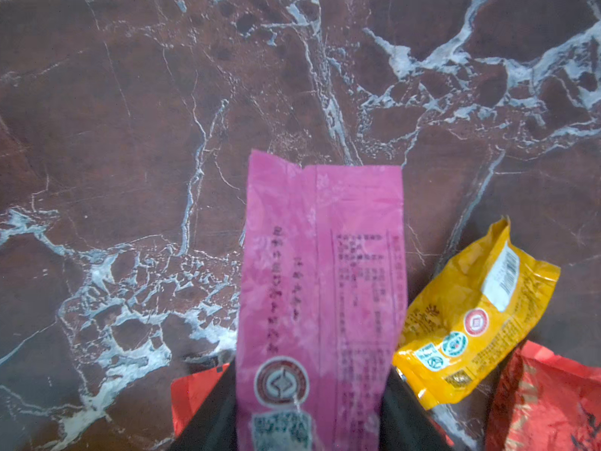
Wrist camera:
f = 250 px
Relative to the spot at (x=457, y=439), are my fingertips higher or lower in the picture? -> In the picture, the fingertips appear higher than the spot at (x=457, y=439).
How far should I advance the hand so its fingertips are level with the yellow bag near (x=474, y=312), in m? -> Something like 0.044m.
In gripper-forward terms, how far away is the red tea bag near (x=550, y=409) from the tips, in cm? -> The red tea bag near (x=550, y=409) is 3.1cm ahead.
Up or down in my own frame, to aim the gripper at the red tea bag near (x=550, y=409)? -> Move the gripper down.
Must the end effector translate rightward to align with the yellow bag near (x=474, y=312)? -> Yes.
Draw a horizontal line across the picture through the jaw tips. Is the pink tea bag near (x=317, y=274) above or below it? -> The pink tea bag near (x=317, y=274) appears above the jaw tips in the picture.
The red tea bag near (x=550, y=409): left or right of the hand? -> Right for the red tea bag near (x=550, y=409).
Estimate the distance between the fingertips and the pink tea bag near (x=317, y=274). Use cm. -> Estimated at 4.3cm.
